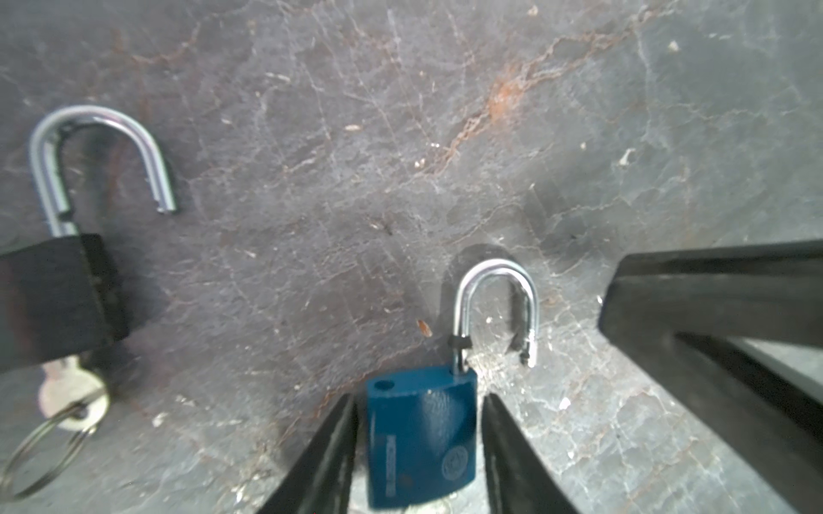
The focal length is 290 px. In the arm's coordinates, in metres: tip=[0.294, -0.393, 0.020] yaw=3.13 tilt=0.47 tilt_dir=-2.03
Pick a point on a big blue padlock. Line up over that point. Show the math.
Big blue padlock: pixel (421, 404)
Going straight down, the gripper lands at: (414, 413)
Error right in the image ≈ 0.001 m
Error up in the image ≈ 0.006 m
Image right, in the arm's axes = (cos(yaw), sin(yaw)) = (cos(3.13), sin(3.13)) = (-1.000, 0.012)
Image up, in the arm's axes = (-sin(yaw), cos(yaw)) = (-0.012, -1.000)
Move = error right × image right + error up × image up = 0.001 × (-1.000, 0.012) + 0.006 × (-0.012, -1.000) = (-0.001, -0.006) m
New position = tip + move = (0.294, -0.393) + (-0.001, -0.006) = (0.293, -0.399) m
Distance to move = √((-0.001)² + (-0.006)²) = 0.006 m
Lined up already (within 0.02 m)? 0.006 < 0.02, so yes
